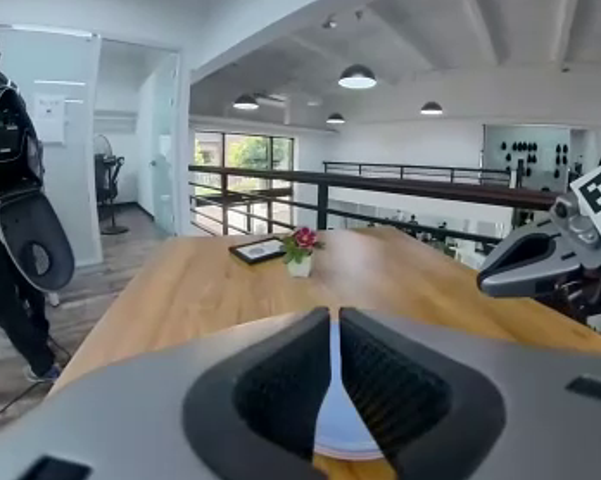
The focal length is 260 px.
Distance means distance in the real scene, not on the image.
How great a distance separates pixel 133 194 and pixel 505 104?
8579mm

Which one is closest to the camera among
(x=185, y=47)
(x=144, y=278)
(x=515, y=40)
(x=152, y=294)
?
(x=152, y=294)

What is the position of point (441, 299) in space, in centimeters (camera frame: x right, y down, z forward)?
(34.0, 15.8, 59.4)

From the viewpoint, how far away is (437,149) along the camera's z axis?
236.76 inches

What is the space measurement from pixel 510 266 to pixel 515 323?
0.369 meters

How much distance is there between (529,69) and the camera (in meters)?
3.820

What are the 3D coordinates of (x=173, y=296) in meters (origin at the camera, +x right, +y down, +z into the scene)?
(-0.308, 0.143, 0.622)

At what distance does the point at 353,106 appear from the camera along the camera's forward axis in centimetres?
679.6

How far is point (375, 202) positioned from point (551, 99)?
5226 mm

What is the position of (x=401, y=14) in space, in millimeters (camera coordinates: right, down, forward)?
(1563, -3538, 2966)

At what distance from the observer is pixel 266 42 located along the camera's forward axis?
6.149 ft

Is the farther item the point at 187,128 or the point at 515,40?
the point at 515,40

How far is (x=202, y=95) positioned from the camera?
5083mm

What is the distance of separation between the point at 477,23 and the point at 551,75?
2944mm

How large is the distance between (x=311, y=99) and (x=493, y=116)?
455.9cm

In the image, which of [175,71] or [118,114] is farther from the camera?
[118,114]

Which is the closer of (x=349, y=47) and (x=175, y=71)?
(x=175, y=71)

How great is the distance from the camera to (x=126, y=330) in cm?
48.3

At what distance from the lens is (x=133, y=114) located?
4.304m

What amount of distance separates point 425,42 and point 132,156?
245.93 inches

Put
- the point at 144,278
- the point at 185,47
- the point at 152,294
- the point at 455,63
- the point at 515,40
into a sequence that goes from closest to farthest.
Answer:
the point at 152,294 → the point at 144,278 → the point at 185,47 → the point at 515,40 → the point at 455,63

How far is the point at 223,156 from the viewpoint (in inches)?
251.01

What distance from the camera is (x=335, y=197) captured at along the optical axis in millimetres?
7587
